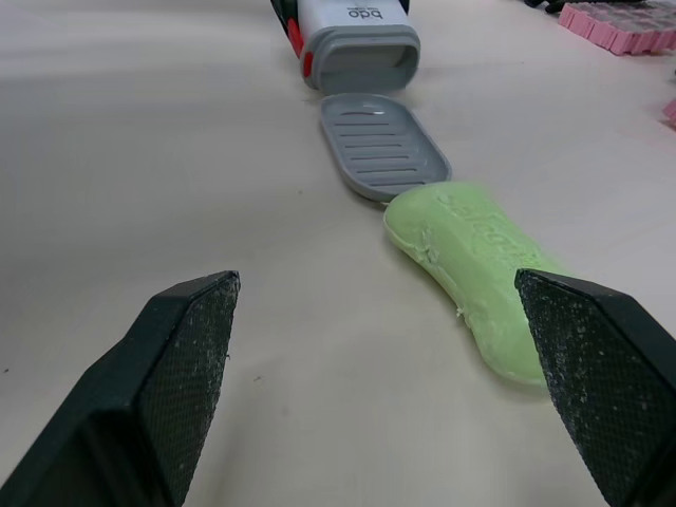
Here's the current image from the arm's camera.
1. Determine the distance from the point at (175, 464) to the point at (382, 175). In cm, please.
16.2
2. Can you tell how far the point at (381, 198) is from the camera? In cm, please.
18.6
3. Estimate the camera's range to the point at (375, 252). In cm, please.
16.9
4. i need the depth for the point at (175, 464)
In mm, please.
67
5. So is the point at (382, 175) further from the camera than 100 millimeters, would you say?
yes
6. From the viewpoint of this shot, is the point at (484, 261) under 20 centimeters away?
yes
